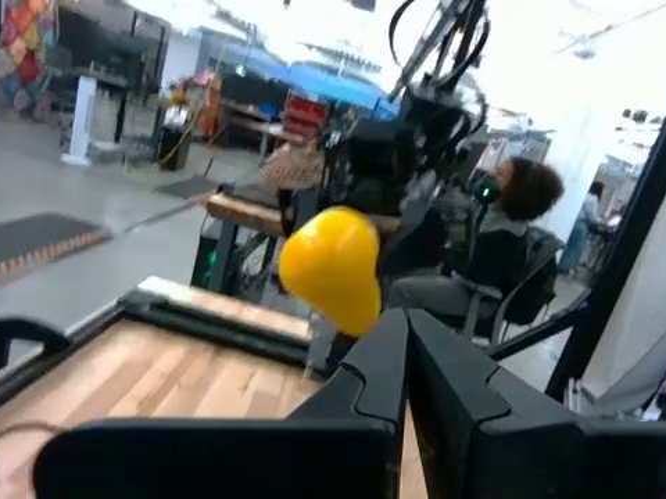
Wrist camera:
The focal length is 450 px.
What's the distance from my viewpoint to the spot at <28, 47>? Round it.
Looks like 528cm.
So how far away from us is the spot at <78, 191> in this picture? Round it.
It's 427cm away.
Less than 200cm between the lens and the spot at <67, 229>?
No.
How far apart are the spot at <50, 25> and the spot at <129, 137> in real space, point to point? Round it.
141cm or so.
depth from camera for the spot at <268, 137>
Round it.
545cm.
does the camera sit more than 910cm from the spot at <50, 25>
No.
